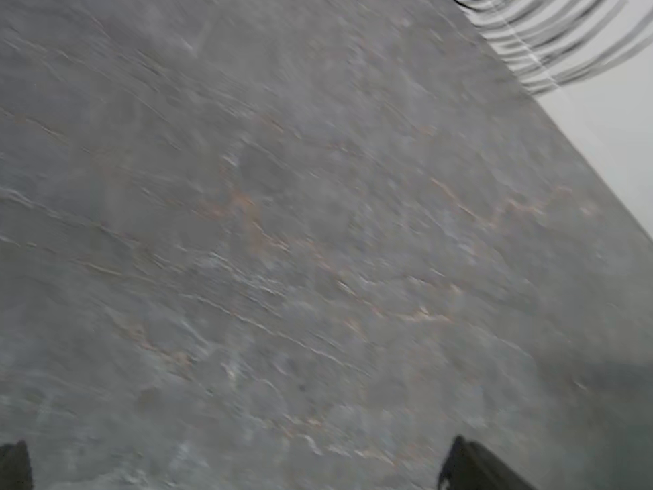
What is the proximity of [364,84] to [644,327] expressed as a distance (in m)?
0.409

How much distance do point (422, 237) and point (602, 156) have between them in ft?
1.094

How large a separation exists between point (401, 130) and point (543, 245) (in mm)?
184

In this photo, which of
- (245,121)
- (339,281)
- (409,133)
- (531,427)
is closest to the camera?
(245,121)

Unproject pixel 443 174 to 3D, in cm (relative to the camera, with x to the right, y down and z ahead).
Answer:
(8.4, -5.1, 36.4)

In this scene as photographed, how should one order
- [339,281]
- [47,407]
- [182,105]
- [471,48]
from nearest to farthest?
[47,407] < [182,105] < [339,281] < [471,48]

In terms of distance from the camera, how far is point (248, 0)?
0.866ft

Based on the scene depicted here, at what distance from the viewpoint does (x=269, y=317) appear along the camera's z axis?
0.240 m

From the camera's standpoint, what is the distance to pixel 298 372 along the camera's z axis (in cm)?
24.7

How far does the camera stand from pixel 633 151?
0.557 m

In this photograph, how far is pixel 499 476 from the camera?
9.0 cm

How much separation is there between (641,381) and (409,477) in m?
0.337

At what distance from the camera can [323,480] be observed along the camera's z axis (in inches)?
9.75

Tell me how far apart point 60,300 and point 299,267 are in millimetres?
128

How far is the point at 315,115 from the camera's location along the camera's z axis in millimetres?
286

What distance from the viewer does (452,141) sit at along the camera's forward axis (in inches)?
14.96

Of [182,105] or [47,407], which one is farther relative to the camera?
[182,105]

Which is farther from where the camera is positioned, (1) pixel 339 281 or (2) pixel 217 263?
(1) pixel 339 281

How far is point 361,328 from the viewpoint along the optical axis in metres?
0.283

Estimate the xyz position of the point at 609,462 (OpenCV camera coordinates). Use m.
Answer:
(0.228, 0.167, 0.446)

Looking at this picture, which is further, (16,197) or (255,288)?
(255,288)

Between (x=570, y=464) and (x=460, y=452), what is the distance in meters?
0.363

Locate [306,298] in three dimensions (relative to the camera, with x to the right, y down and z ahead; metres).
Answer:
(-0.013, 0.027, 0.258)
